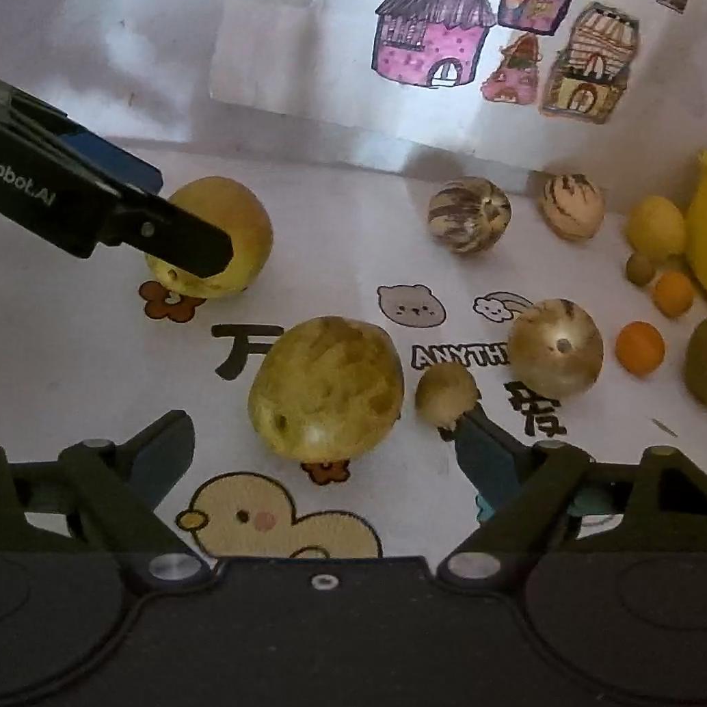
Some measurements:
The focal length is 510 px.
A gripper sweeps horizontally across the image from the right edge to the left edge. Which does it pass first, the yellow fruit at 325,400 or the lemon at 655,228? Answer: The lemon
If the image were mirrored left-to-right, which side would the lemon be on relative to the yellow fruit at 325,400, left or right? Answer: Left
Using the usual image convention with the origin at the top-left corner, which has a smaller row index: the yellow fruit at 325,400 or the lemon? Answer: The lemon
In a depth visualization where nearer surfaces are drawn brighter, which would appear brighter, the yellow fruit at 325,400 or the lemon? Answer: The yellow fruit
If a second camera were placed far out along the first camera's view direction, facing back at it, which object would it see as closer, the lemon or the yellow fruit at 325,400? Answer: The lemon
